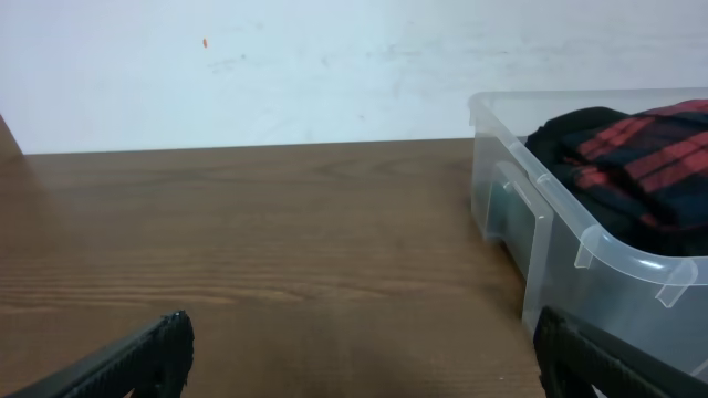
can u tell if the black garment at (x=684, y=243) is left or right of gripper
right

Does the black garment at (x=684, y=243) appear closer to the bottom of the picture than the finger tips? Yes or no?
no

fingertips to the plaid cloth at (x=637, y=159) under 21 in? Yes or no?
yes

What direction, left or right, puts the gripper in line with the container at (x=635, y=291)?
right

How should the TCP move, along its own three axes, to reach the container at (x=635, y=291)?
right by 5.6 in, down by 2.0 in, forward by 2.8 in

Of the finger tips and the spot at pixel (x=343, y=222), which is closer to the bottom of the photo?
the finger tips

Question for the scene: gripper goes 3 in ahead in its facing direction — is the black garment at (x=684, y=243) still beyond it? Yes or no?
yes

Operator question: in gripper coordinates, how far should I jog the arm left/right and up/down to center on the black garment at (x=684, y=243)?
right by 8.3 in, down by 2.1 in

